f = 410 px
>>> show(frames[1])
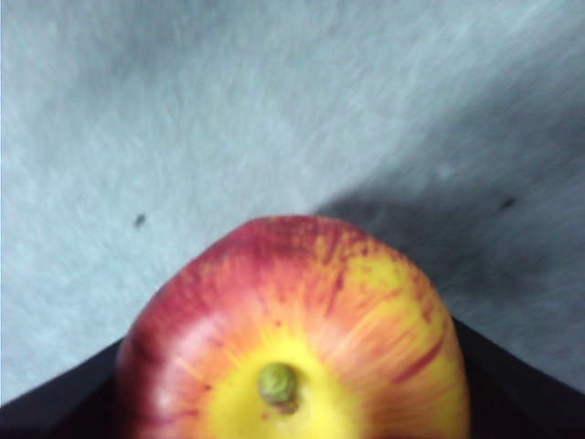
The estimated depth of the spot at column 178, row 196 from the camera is 5.6 inches.
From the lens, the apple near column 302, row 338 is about 2.6 inches away.
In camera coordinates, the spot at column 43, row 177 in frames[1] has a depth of 5.9 inches.
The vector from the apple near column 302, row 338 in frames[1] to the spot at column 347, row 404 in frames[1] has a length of 0.5 inches.
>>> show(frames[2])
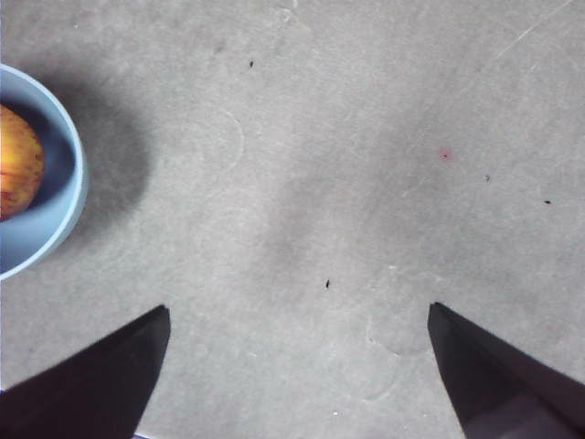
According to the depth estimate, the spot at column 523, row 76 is 13.0 inches from the camera.
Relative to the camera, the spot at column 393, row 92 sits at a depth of 12.2 inches.
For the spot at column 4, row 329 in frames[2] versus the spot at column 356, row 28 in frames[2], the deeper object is the spot at column 356, row 28 in frames[2].
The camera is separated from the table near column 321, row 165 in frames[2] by 11.6 inches.
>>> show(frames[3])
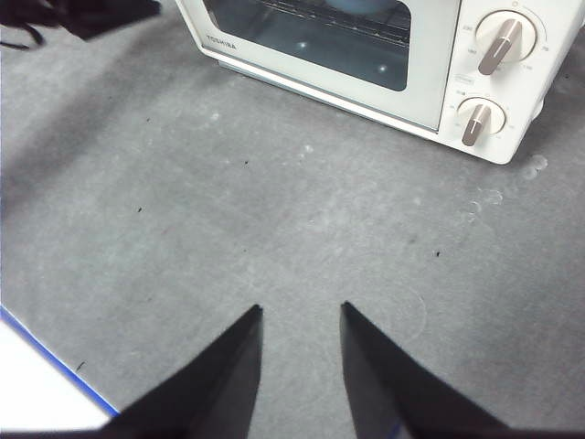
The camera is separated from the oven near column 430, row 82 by 13.0 inches.
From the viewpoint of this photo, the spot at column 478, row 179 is 15.2 inches away.
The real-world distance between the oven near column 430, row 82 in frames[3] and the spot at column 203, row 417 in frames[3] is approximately 12.6 inches.
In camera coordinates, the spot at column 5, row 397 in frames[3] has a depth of 14.4 inches.
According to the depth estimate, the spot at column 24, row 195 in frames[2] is 8.8 inches from the camera.
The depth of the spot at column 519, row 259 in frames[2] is 12.3 inches.
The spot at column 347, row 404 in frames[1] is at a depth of 2.6 inches.
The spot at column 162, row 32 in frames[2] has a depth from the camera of 11.3 inches.
